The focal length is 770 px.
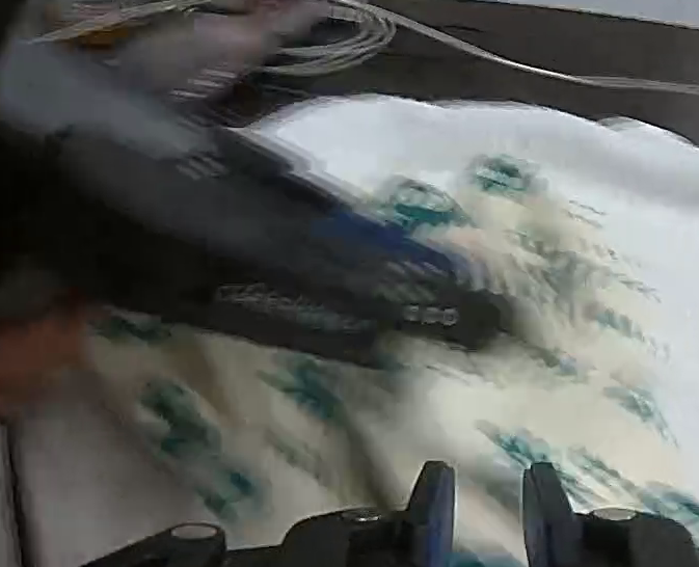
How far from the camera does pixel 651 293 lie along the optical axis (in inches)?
12.64

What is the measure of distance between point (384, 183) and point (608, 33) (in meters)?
0.483

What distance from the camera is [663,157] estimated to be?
41.0cm

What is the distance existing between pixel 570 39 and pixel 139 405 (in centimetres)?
58.9

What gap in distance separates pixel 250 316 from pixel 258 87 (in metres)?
0.302

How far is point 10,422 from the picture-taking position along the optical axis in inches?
8.83

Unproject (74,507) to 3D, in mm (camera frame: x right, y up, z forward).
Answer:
(-79, -61, 201)

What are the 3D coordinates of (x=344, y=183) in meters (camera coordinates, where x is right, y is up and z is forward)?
(-0.003, 0.046, 0.354)

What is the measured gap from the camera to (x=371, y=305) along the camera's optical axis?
18.7cm

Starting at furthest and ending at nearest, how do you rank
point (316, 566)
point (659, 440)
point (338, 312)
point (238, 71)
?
point (238, 71), point (659, 440), point (338, 312), point (316, 566)

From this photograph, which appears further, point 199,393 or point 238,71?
point 238,71

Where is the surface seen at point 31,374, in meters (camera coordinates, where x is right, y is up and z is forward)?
(-0.086, -0.024, 0.196)

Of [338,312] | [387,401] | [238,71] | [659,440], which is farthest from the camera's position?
[238,71]

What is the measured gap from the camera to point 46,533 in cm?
19.4

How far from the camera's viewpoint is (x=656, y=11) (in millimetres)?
2376

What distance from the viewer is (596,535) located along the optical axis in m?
0.094

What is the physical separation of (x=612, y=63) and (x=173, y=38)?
39.0 centimetres

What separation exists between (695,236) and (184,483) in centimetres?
29.3

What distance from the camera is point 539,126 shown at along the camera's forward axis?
0.407 meters

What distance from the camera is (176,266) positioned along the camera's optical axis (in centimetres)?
16.3

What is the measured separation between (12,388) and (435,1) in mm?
605
